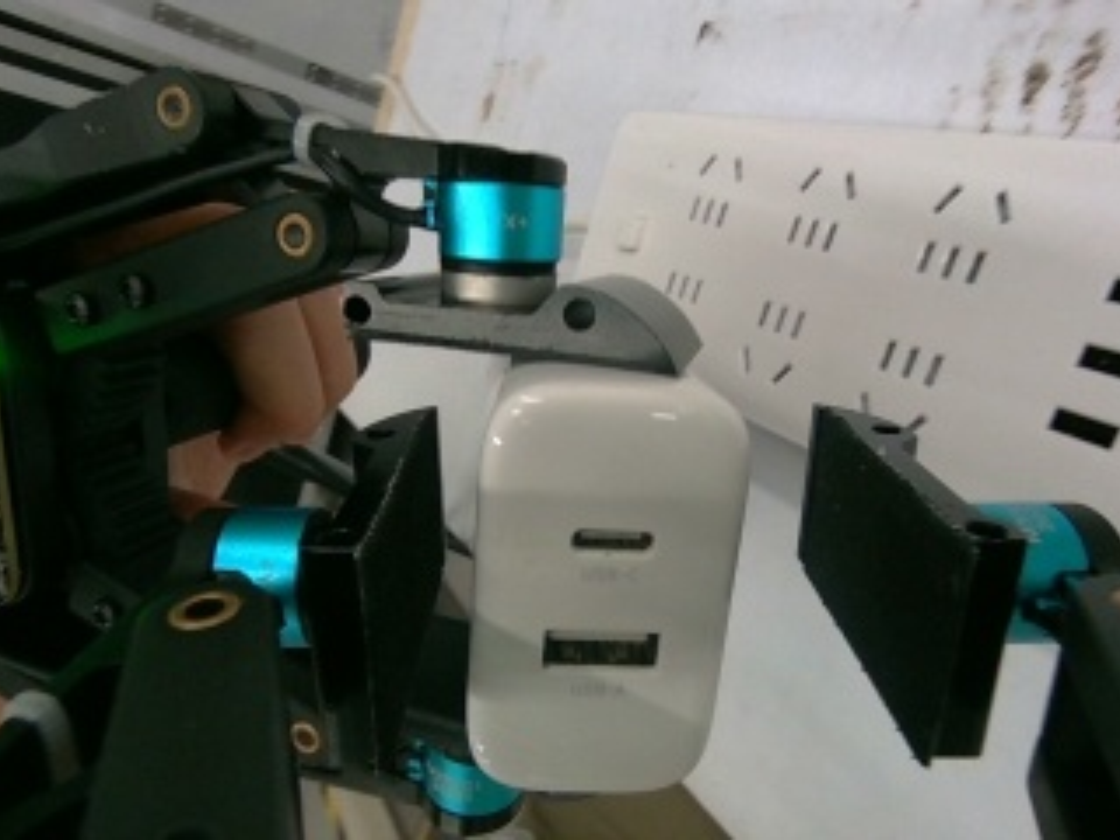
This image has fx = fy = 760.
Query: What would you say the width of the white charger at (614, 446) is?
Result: 22 mm.
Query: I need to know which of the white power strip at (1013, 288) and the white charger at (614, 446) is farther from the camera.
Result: The white power strip.
